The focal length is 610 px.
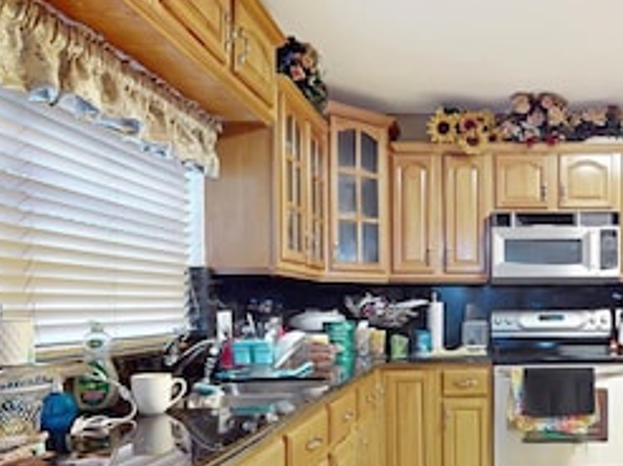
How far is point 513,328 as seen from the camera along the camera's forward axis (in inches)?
131

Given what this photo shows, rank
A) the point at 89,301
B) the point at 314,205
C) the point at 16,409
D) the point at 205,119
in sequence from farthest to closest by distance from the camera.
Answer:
the point at 314,205, the point at 205,119, the point at 89,301, the point at 16,409

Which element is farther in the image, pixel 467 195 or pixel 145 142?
pixel 467 195

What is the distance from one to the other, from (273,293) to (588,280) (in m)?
1.68

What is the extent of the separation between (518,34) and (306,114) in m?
0.99

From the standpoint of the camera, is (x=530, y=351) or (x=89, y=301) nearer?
(x=89, y=301)

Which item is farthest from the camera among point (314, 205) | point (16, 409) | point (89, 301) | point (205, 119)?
point (314, 205)

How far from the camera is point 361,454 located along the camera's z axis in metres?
2.63

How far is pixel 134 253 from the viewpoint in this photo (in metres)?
2.38

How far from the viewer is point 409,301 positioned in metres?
3.63

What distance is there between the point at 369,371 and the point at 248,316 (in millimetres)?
606

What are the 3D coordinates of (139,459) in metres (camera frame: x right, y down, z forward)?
(-0.30, 0.43, 1.22)

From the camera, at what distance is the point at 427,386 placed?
3092mm

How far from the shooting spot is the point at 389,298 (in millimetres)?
3689

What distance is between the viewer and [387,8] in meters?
2.46

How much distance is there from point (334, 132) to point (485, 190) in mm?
872

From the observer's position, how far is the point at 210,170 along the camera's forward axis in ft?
8.32

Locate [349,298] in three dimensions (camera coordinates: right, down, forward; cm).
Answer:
(25, 39, 367)

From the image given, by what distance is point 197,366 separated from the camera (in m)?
2.55

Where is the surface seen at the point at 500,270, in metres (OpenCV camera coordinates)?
(1.04, 0.20, 3.22)

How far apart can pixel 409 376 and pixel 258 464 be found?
1.80 metres

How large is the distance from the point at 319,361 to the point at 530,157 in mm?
1643

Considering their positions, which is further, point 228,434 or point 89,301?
point 89,301
